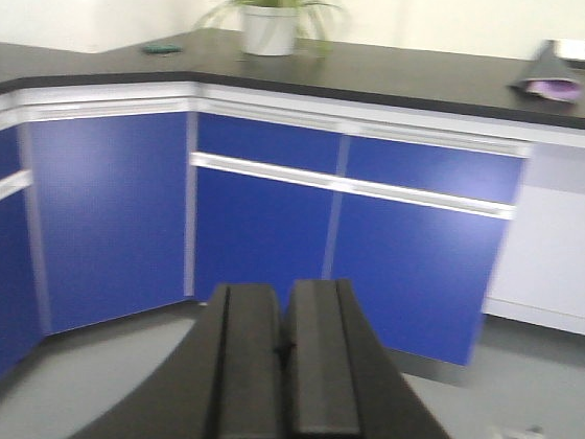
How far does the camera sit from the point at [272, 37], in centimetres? 143.4 centimetres
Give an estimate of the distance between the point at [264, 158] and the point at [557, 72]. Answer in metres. 0.702 metres
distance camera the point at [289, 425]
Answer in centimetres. 7.6 centimetres
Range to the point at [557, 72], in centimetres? 114.7 centimetres
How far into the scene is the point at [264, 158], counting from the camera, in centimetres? 131.4 centimetres
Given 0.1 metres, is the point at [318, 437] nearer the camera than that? Yes
